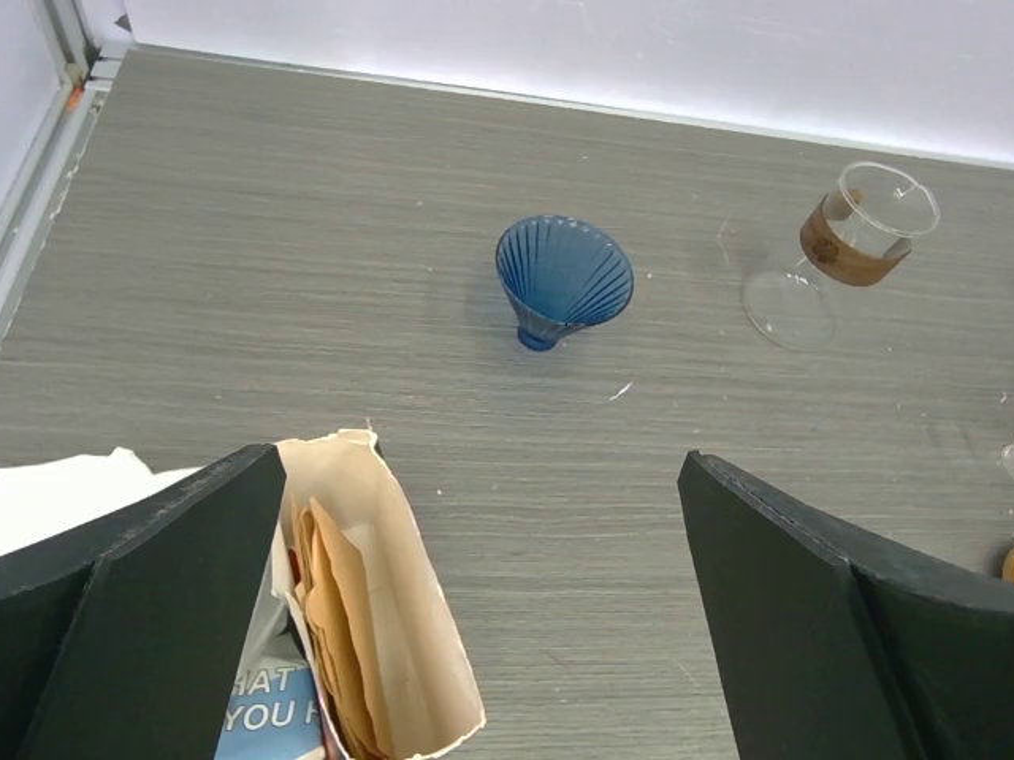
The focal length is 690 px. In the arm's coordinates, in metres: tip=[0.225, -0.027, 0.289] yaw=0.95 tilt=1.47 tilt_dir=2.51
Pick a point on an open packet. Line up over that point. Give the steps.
Open packet: at (426, 626)
Going straight down, the gripper lands at: (417, 642)
Gap right in the image ≈ 0.003 m
Gap up in the image ≈ 0.006 m
Image right, in the arm's axes = (cos(yaw), sin(yaw)) = (cos(0.95), sin(0.95)) = (0.582, 0.813)
Image up, in the arm's axes = (-sin(yaw), cos(yaw)) = (-0.813, 0.582)
Move = gap right × image right + gap up × image up = 0.003 × (0.582, 0.813) + 0.006 × (-0.813, 0.582) = (-0.003, 0.006) m
Goal = tip + move = (0.225, -0.027) + (-0.003, 0.006) = (0.222, -0.021) m
Length of the move = √((-0.003)² + 0.006²) = 0.007 m
Lined up already (within 0.02 m)? 0.007 < 0.02, so yes
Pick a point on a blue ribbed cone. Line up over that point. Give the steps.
Blue ribbed cone: at (563, 277)
Going straight down, the gripper lands at: (417, 642)
Gap right in the image ≈ 0.092 m
Gap up in the image ≈ 0.267 m
Image right, in the arm's axes = (cos(yaw), sin(yaw)) = (cos(0.95), sin(0.95)) = (0.582, 0.813)
Image up, in the arm's axes = (-sin(yaw), cos(yaw)) = (-0.813, 0.582)
Move = gap right × image right + gap up × image up = 0.092 × (0.582, 0.813) + 0.267 × (-0.813, 0.582) = (-0.164, 0.230) m
Goal = tip + move = (0.225, -0.027) + (-0.164, 0.230) = (0.061, 0.203) m
Length of the move = √((-0.164)² + 0.230²) = 0.282 m
Lined up already (within 0.02 m)? 0.282 ≥ 0.02, so no
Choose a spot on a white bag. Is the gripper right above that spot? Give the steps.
White bag: at (22, 505)
Going straight down, the gripper lands at: (417, 642)
Gap right in the image ≈ -0.213 m
Gap up in the image ≈ 0.083 m
Image right, in the arm's axes = (cos(yaw), sin(yaw)) = (cos(0.95), sin(0.95)) = (0.582, 0.813)
Image up, in the arm's axes = (-sin(yaw), cos(yaw)) = (-0.813, 0.582)
Move = gap right × image right + gap up × image up = -0.213 × (0.582, 0.813) + 0.083 × (-0.813, 0.582) = (-0.191, -0.125) m
Goal = tip + move = (0.225, -0.027) + (-0.191, -0.125) = (0.034, -0.152) m
Length of the move = √((-0.191)² + (-0.125)²) = 0.228 m
Lined up (within 0.02 m)? 0.228 ≥ 0.02, so no
